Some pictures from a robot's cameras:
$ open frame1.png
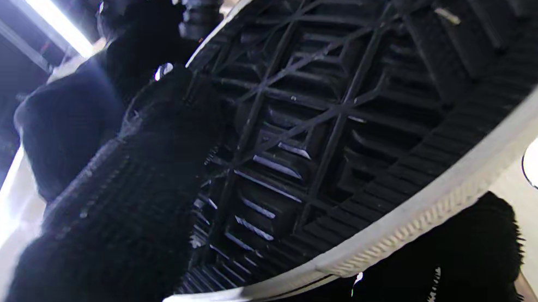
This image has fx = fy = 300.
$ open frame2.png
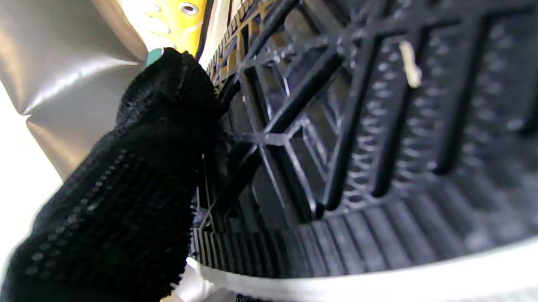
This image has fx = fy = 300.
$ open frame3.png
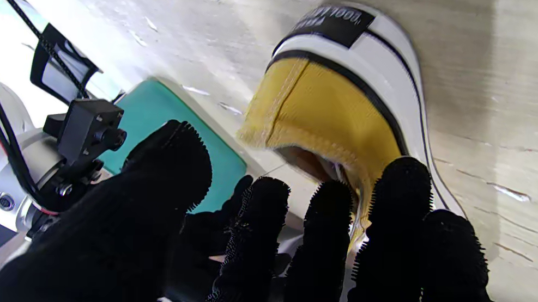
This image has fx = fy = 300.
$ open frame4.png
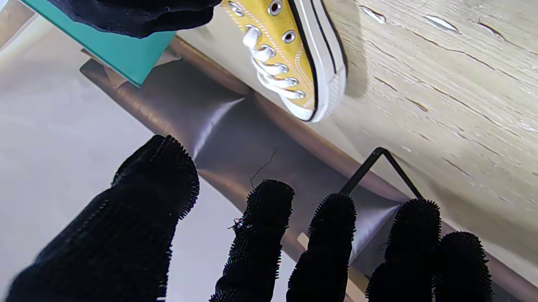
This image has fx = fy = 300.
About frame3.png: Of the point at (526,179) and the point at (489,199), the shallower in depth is the point at (526,179).
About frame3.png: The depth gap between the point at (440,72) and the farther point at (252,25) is 7.0 centimetres.
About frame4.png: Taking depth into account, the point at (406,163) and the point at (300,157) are 25.2 centimetres apart.
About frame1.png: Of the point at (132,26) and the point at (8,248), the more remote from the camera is the point at (8,248).
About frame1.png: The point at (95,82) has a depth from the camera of 14.4 centimetres.
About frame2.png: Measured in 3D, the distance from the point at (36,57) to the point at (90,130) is 14.4 centimetres.
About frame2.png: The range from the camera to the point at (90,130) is 49.0 centimetres.
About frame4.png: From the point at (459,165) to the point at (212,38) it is 47.4 centimetres.
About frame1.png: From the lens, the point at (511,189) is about 34.5 centimetres away.
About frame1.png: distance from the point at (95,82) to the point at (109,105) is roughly 1.2 centimetres
